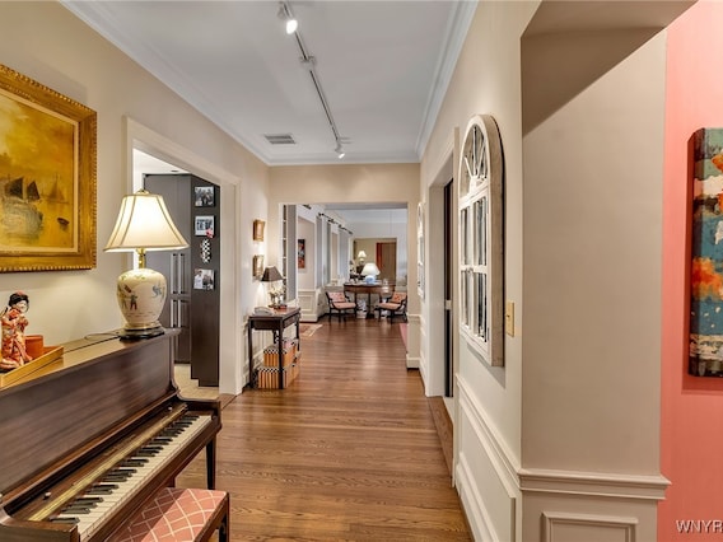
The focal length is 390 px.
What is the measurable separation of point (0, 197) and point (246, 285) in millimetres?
3044

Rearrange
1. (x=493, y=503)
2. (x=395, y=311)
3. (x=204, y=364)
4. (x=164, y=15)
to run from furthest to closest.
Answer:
(x=395, y=311) → (x=204, y=364) → (x=164, y=15) → (x=493, y=503)

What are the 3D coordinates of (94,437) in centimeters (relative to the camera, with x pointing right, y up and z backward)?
(-106, -66, -152)

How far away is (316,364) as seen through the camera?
18.7ft

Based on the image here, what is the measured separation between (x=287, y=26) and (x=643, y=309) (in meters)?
2.09

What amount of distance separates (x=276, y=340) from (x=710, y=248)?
4.27 metres

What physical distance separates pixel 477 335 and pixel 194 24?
240cm

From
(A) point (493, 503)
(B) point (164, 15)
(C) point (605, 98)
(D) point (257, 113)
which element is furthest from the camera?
(D) point (257, 113)

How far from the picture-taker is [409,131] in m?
4.38

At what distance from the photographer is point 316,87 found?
316 cm

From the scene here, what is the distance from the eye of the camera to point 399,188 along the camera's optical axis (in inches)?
210

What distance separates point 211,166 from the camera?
11.9ft

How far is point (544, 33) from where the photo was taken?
1379mm

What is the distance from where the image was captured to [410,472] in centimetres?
281

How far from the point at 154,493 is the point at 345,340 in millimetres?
6019

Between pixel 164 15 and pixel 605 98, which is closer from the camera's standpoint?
pixel 605 98

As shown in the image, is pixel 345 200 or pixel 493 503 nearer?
pixel 493 503

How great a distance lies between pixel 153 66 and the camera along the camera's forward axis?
104 inches

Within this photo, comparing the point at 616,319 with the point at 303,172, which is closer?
the point at 616,319

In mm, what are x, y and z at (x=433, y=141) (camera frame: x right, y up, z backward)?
(698, 1263, -3887)

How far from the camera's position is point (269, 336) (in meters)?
5.35

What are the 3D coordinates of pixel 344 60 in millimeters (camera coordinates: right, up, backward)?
(-125, 1489, -2782)

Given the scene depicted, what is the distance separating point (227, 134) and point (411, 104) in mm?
1877
